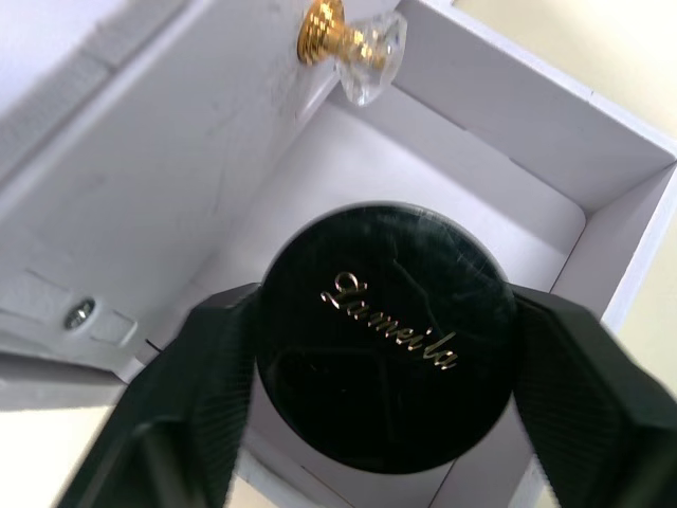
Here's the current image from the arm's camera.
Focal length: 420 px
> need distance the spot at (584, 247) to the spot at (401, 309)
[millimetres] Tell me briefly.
The spot at (584, 247) and the spot at (401, 309) are 101 millimeters apart.
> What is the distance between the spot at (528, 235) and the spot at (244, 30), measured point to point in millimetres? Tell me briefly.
The Euclidean distance from the spot at (528, 235) to the spot at (244, 30) measures 124 millimeters.
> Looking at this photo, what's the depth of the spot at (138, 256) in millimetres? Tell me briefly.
The z-distance from the camera to the spot at (138, 256) is 79 millimeters.
